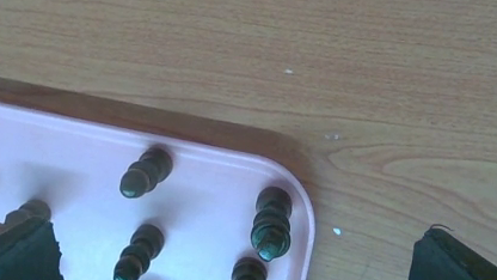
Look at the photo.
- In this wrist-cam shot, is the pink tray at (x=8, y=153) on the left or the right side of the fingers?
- left
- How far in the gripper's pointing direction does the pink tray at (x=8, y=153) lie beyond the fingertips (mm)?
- 137 mm
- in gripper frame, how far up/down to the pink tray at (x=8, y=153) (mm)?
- 71 mm down
